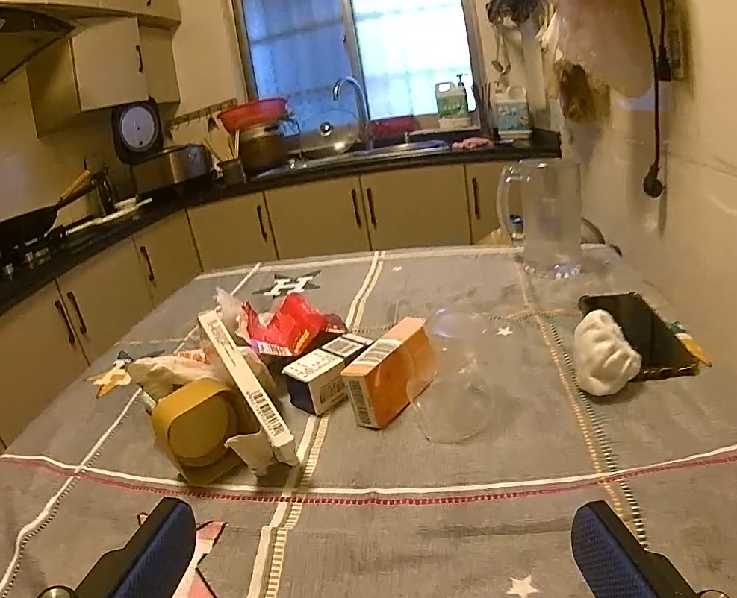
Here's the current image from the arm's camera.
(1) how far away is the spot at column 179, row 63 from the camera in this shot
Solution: 2.04 m.
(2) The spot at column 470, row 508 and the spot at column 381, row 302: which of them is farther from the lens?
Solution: The spot at column 381, row 302.
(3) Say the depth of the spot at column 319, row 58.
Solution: 2.09 m.
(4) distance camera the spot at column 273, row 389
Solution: 0.38 m.
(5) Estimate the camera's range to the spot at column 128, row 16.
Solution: 1.54 m.
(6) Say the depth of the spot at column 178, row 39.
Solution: 1.98 m.
